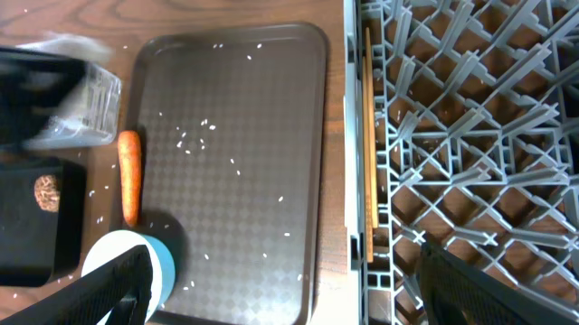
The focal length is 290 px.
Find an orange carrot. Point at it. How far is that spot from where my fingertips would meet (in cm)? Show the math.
Where the fingertips would meet: pixel (286, 268), depth ≈ 9.5 cm
Orange carrot: pixel (129, 143), depth ≈ 41.5 cm
Ahead = object depth - fingertip depth = 41.5 - 9.5 = 32.0 cm
Right of the fingertips ≈ -22.3 cm
Down from the fingertips ≈ -6.1 cm
Straight-line distance = √(ahead² + right² + down²) = √(32.0² + (-22.3)² + (-6.1)²) = 39.5 cm
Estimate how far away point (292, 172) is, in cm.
37.3
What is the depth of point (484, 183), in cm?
30.8
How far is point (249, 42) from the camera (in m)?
0.421
